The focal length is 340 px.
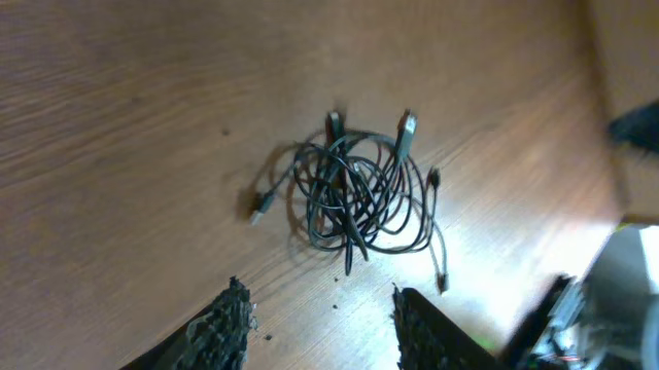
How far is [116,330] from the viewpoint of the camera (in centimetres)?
23.3

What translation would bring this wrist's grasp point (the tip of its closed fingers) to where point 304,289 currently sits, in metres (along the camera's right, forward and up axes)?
(-0.023, 0.217, -0.063)

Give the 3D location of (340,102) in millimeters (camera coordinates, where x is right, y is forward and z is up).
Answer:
(10, 334, 83)

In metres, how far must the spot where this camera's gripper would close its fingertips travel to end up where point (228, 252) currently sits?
0.199

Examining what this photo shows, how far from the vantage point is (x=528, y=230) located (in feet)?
1.736

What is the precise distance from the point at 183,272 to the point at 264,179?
9.8 centimetres

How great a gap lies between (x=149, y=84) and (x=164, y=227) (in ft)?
0.347

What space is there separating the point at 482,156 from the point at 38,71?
1.538 feet

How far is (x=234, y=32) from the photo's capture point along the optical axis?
0.908 ft

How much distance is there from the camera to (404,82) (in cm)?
38.1

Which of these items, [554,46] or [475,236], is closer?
[475,236]

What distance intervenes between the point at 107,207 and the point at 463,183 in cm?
39.1

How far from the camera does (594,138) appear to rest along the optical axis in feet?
2.190

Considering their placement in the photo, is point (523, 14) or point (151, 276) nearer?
point (151, 276)

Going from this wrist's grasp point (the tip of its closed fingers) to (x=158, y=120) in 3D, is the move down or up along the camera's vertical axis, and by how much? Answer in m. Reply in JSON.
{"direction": "up", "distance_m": 0.082}

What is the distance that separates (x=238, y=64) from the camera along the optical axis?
0.278m

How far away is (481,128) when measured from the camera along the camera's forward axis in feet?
1.509

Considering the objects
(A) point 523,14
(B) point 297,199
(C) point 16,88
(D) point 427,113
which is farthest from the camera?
(A) point 523,14

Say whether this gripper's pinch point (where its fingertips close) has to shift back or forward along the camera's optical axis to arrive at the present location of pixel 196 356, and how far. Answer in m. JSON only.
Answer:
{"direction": "back", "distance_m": 0.036}

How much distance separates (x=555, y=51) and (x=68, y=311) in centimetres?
73.8

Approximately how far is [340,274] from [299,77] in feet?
0.640

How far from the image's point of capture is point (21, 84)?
20.6cm

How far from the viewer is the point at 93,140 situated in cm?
22.5

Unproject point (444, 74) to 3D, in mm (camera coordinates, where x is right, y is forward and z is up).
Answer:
(143, 417, 139)

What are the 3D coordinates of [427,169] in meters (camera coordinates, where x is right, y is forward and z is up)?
(0.117, 0.401, 0.020)

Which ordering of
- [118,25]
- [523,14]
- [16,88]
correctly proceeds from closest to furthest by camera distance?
[16,88]
[118,25]
[523,14]
